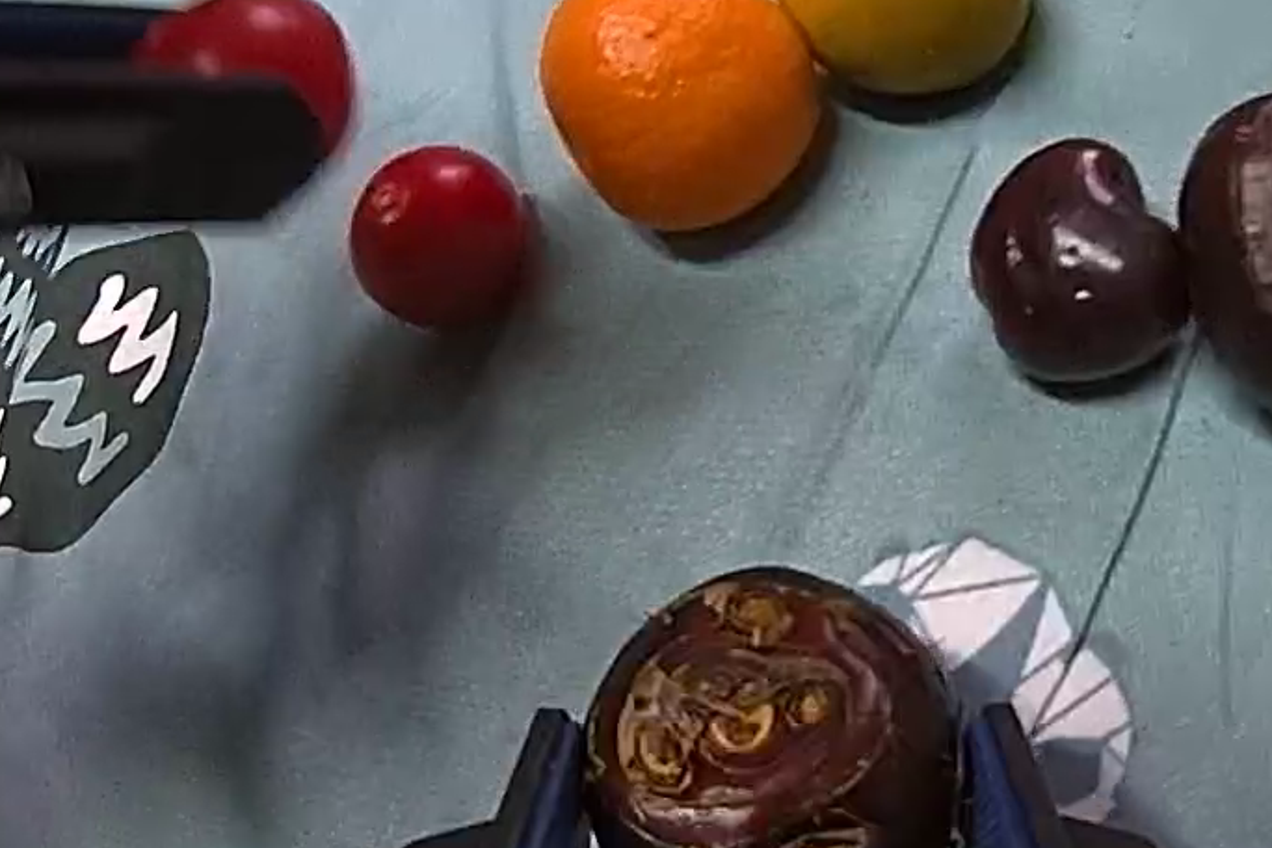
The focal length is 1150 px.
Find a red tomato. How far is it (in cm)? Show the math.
Location: (441, 229)
Edge pixels: (410, 323), (467, 152)
Apparent size = √((467 − 410)² + (323 − 152)²) = 180 px
Real size ≈ 3.0 cm
Distance = focal length × real size / apparent size = 1150 × 3.0 / 180 = 19.2 cm
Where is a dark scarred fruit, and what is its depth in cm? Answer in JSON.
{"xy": [772, 726], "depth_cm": 10.8}
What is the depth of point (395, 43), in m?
0.24
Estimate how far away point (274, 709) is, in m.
0.17
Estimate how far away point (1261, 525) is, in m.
0.14
